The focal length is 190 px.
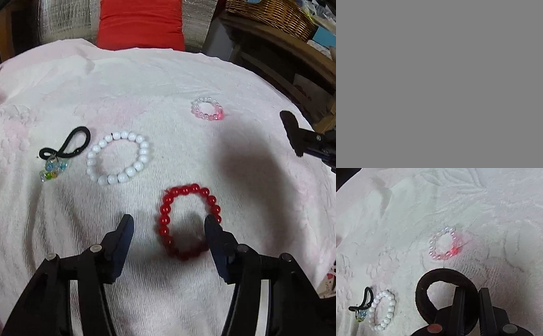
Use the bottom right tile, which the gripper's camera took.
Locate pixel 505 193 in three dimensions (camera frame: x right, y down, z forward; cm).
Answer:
(8.8, -8.0, 23.4)

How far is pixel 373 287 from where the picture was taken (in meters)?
0.32

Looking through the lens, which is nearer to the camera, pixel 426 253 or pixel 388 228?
pixel 426 253

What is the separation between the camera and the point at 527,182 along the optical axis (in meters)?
0.22

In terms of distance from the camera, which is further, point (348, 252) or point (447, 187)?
point (348, 252)

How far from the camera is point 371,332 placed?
27.3 centimetres

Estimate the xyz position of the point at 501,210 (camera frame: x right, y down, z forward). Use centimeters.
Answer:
(7.7, -5.2, 22.3)

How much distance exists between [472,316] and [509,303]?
6.2cm

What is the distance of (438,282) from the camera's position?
23.2 cm

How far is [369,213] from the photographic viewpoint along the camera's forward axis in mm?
523

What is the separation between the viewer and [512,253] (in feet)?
0.61

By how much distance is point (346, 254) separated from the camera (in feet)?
1.61

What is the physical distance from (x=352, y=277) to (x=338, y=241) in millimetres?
372

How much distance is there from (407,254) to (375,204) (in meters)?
0.29

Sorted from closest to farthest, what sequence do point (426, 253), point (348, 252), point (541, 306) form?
point (541, 306)
point (426, 253)
point (348, 252)

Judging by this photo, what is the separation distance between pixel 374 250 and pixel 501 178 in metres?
0.28

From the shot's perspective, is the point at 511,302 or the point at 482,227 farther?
the point at 482,227

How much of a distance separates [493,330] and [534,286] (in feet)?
0.33

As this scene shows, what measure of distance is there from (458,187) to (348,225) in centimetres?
48.4

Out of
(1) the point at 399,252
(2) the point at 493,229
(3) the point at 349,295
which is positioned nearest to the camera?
(2) the point at 493,229

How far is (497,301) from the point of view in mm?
175

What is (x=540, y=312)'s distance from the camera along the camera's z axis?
0.14m

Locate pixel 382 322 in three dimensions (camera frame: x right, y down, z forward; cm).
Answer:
(-8.9, 10.6, 26.3)
